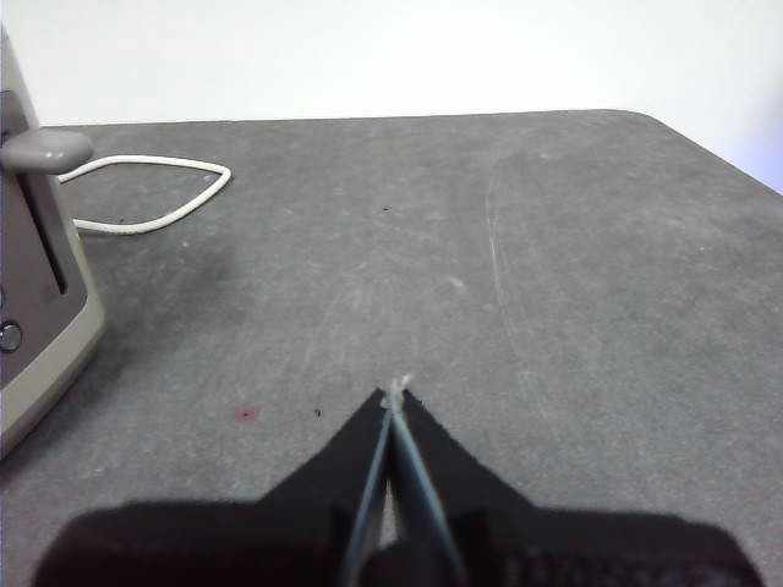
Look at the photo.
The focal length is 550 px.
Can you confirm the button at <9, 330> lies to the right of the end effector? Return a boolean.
False
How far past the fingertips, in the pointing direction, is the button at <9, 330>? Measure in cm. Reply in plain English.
The button at <9, 330>: 10.2 centimeters.
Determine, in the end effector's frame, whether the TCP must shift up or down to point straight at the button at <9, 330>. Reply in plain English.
Go down.
